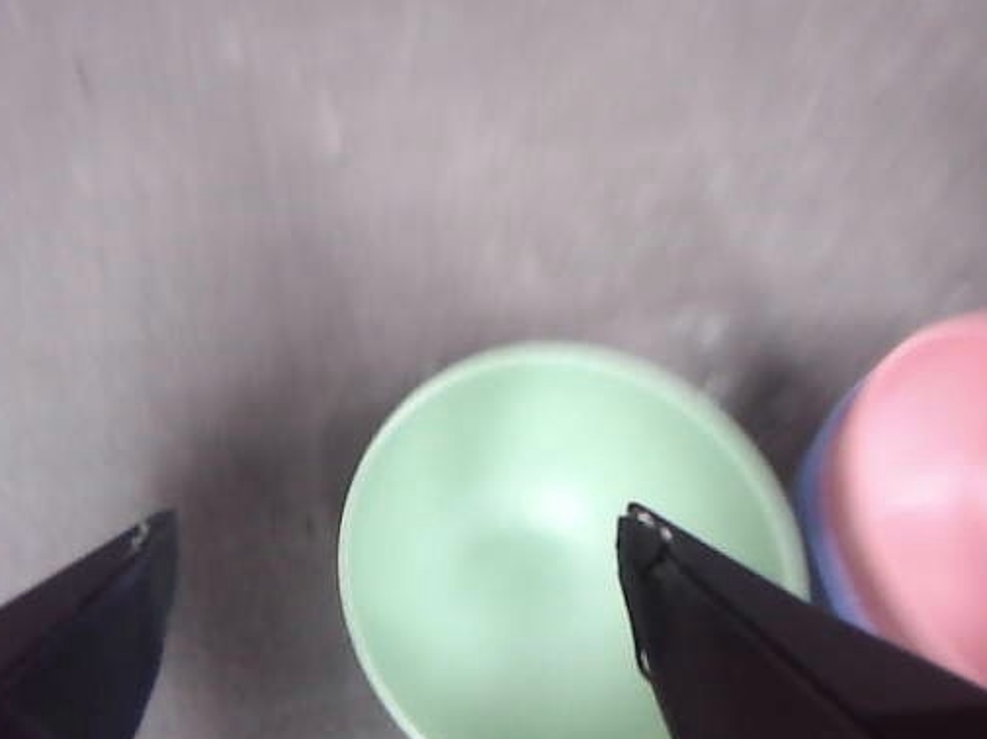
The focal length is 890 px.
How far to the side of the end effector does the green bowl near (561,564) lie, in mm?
65 millimetres right

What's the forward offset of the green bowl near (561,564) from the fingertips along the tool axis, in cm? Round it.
roughly 19 centimetres

